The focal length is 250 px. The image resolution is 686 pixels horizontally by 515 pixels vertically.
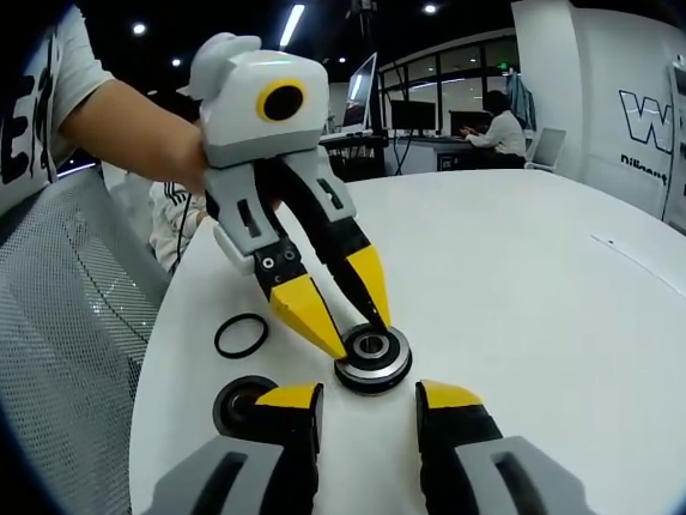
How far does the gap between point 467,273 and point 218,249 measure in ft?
0.995

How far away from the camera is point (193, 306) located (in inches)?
8.21

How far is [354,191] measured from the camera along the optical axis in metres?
0.499

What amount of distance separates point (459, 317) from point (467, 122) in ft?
11.049

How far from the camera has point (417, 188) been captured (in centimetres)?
47.9

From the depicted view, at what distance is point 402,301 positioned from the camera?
18.7cm

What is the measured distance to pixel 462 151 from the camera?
1.806 metres

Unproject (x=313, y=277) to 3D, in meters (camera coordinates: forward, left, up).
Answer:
(0.232, 0.028, -0.018)

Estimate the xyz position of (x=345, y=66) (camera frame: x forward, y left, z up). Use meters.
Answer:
(3.863, 0.032, 3.674)

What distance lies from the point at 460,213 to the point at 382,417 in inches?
12.40

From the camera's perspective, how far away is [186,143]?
15.1cm

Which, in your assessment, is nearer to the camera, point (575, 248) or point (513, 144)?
point (575, 248)

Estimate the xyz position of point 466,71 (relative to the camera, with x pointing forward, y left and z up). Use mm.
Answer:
(2668, -1750, 2798)

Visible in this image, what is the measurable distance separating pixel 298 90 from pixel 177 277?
260 mm

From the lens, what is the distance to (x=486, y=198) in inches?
15.85

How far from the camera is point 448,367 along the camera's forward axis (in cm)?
12.8

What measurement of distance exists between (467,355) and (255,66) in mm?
198

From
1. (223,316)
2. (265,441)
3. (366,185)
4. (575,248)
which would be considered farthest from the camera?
(366,185)

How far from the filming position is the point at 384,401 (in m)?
0.115

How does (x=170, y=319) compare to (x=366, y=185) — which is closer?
(x=170, y=319)

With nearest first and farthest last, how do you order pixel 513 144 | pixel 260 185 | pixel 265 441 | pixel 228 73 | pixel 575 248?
pixel 265 441
pixel 228 73
pixel 260 185
pixel 575 248
pixel 513 144

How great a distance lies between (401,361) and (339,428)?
0.155 ft

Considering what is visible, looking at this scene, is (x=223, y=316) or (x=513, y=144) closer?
(x=223, y=316)
